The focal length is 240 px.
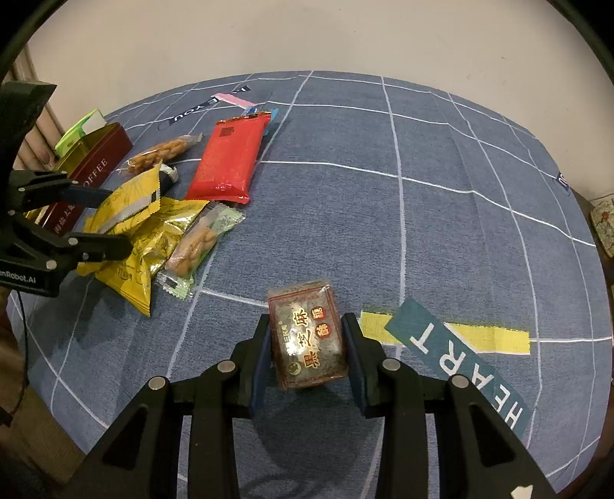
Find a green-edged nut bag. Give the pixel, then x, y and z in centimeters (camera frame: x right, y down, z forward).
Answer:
(203, 242), at (-6.7, -1.2, 14.5)

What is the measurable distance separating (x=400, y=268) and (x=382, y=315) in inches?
1.31

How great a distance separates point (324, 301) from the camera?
109mm

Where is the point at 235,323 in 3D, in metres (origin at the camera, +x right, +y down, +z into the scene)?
(-0.041, 0.036, 0.129)

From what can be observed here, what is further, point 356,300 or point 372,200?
point 372,200

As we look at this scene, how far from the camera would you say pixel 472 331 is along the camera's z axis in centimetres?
11.5

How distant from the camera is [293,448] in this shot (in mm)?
93

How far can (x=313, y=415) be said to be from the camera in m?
0.102

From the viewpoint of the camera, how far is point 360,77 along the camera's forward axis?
30.6 cm

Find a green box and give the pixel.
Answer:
(81,127)

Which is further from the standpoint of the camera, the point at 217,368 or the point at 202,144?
the point at 202,144

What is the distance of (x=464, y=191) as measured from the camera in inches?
6.69

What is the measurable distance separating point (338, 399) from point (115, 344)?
155mm

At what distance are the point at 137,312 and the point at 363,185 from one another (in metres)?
0.195

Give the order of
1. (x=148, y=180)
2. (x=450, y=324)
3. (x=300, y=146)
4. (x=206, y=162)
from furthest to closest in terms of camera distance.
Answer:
(x=300, y=146) > (x=206, y=162) > (x=148, y=180) > (x=450, y=324)

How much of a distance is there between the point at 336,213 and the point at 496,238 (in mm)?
136

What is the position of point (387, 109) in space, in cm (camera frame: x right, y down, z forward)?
(10.2, -19.2, 24.2)

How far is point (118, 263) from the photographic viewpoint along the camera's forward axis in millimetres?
134

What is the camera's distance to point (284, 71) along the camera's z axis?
0.335 metres

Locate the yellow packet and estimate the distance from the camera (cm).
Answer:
[127, 204], 13.6 cm

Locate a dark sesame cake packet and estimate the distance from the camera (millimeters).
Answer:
(307,338), 103 millimeters
